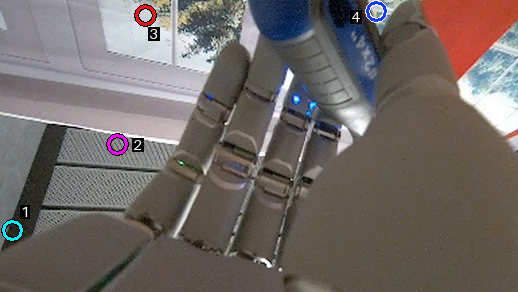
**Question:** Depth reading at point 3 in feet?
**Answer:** ~1.9 ft

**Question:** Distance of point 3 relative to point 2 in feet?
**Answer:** ~3.5 ft

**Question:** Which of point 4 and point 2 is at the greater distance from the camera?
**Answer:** Point 2

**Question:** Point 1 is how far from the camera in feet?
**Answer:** ~4.0 ft

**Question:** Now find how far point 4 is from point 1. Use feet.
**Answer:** ~4.7 ft

